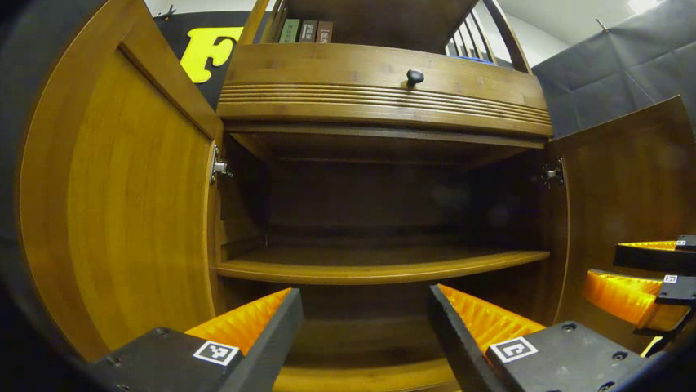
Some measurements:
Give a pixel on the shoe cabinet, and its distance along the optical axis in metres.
(379, 196), 0.67 m

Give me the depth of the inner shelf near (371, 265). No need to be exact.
0.39 m

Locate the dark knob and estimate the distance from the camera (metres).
(414, 77), 0.33 m

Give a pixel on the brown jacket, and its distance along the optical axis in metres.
This image doesn't seem to have a brown jacket in it.

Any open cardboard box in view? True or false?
False

